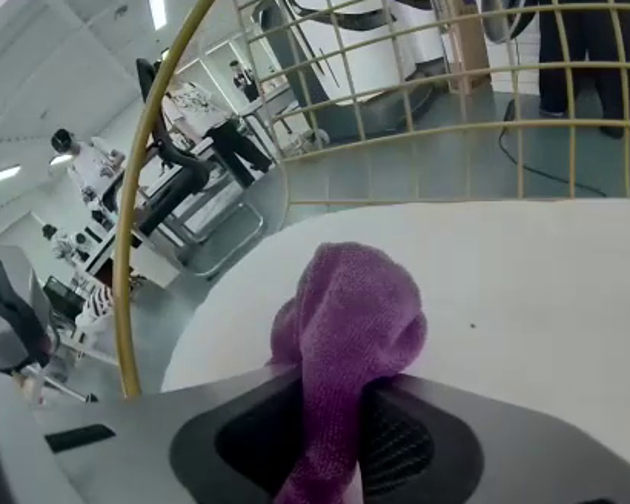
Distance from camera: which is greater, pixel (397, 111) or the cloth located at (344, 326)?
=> Pixel (397, 111), it's more distant.
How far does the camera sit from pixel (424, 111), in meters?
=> 1.242 m, roughly.
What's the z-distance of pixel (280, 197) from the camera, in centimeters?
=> Somewhere near 145.3 cm.
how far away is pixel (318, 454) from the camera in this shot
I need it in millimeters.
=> Its depth is about 78 mm.
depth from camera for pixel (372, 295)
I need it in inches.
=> It's roughly 3.2 in from the lens.
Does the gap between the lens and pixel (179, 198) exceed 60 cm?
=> Yes.
